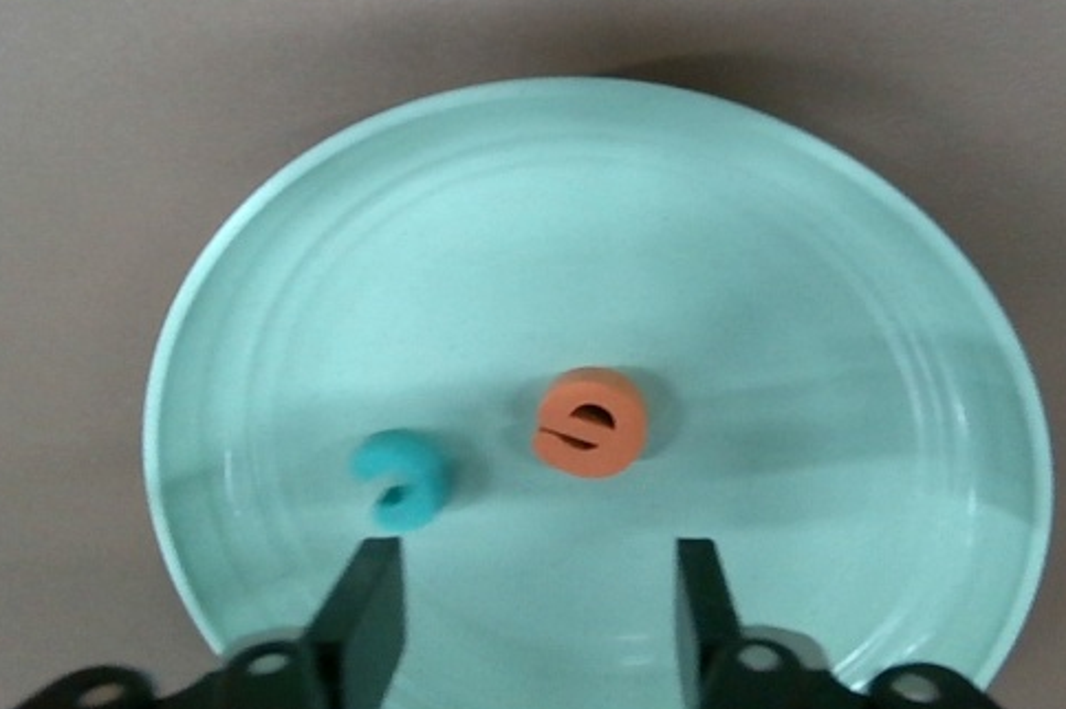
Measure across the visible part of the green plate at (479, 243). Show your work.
Real size ~ 18.6 cm
Opposite edges: (159, 539), (998, 309)
Apparent size = sqrt((998 - 159)**2 + (539 - 309)**2) = 870 px
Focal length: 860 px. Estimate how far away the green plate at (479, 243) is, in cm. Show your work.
Distance = focal length * real size / apparent size = 860 * 18.6 / 870 = 18.4 cm
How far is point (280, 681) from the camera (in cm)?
11.0
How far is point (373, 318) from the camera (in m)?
0.192
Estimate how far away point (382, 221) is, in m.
0.180
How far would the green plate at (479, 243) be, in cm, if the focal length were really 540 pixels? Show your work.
Distance = focal length * real size / apparent size = 540 * 18.6 / 870 = 11.5 cm
